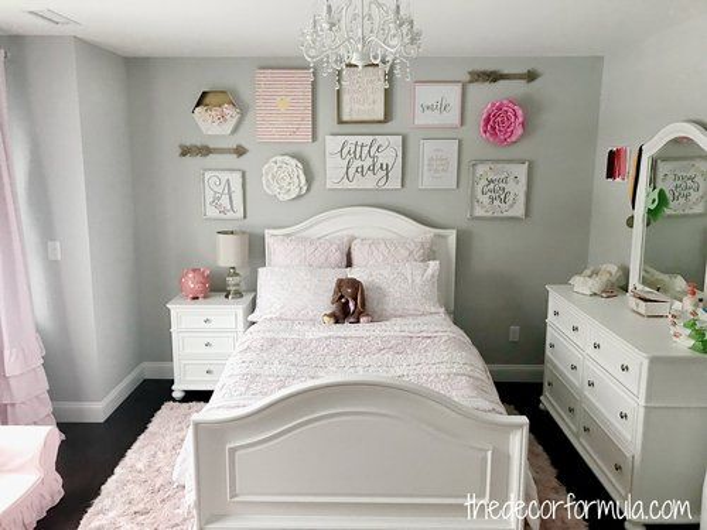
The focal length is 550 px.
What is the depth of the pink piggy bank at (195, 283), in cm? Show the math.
Edges: (195, 267), (195, 299)
True size: about 21.7 cm
Size in the image = 299 - 267 = 32 px
Depth = focal length * true size / size in the image = 550 * 21.7 / 32 = 373.0 cm
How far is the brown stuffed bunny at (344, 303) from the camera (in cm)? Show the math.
Edges: (322, 317), (371, 317)
True size: about 28.7 cm
Size in the image = 371 - 322 = 49 px
Depth = focal length * true size / size in the image = 550 * 28.7 / 49 = 322.1 cm
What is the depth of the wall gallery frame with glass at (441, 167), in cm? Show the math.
Edges: (438, 138), (438, 189)
True size: about 34.9 cm
Size in the image = 189 - 138 = 51 px
Depth = focal length * true size / size in the image = 550 * 34.9 / 51 = 376.4 cm
